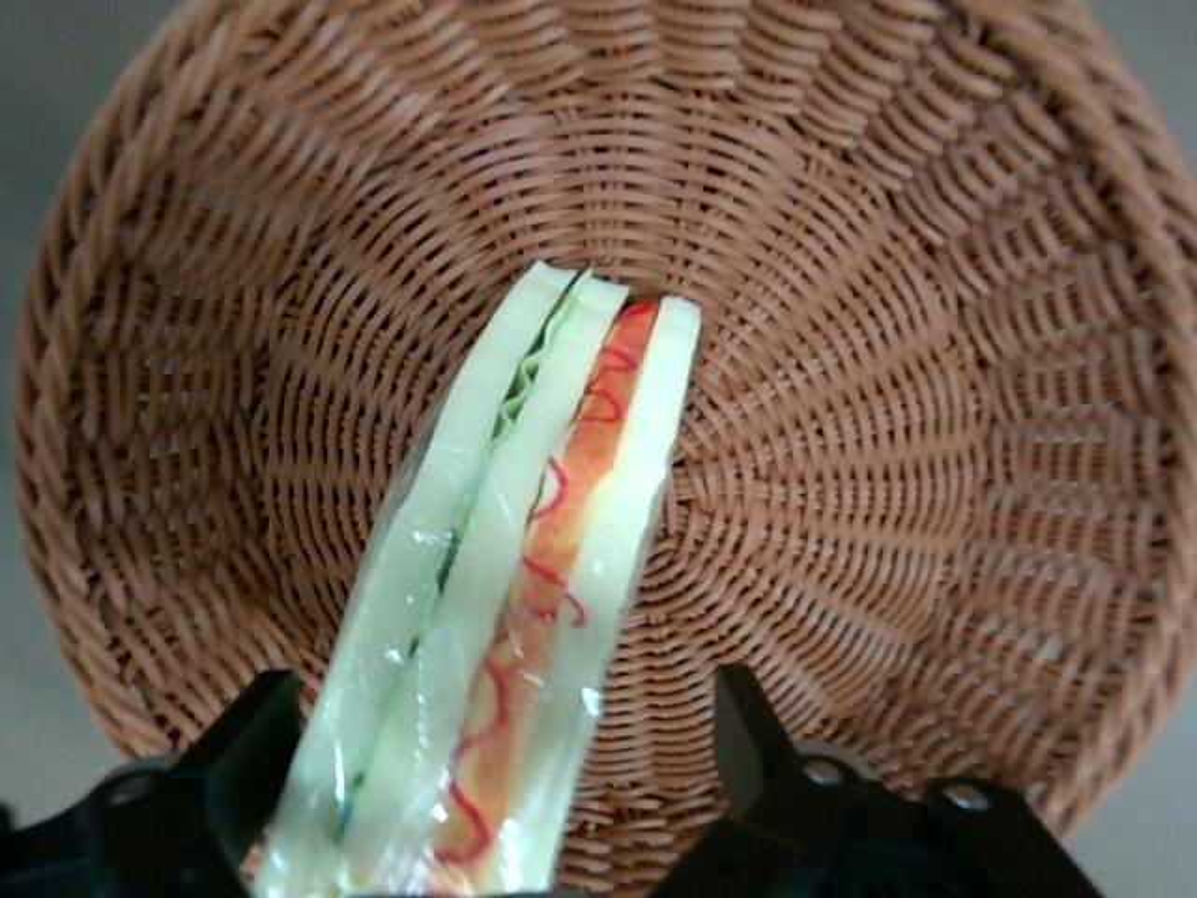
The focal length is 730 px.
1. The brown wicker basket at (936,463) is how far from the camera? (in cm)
21.0
